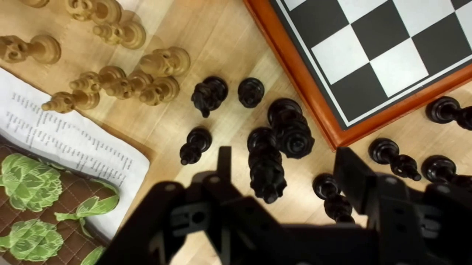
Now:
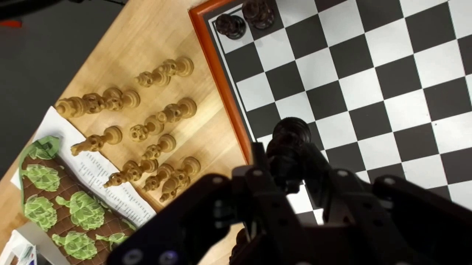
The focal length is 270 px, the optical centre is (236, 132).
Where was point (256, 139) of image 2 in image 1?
out of view
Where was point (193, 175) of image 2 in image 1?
[182, 71]
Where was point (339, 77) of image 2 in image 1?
out of view
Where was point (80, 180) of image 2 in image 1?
[12, 141]
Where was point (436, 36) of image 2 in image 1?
out of view
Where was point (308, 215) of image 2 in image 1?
[363, 74]
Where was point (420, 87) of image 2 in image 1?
out of view
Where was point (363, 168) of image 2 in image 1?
out of view
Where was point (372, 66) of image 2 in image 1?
out of view
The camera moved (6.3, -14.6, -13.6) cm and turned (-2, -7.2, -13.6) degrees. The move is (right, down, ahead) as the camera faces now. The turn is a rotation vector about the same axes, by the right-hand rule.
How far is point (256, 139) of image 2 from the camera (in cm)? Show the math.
In image 1: out of view, so can't triangulate
Depth ≈ 36.7 cm
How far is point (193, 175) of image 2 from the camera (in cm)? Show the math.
In image 1: (182, 71)
Lens distortion: small
With the camera's turn undone = (182, 71) rotated by (2, 7.2, 13.6) degrees = (233, 55)
Shift in y = 55 − 175 = -120 px
Pixels from centre = 55 − 132 = -77 px
Depth = (focal length × move down − pixels from centre × move ahead) / shift = (270 × (-14.6) − (-77) × (-13.6)) / (-120) = (-3942 − 1047.2) / (-120) = -4989.2 / (-120) = 41.6 cm
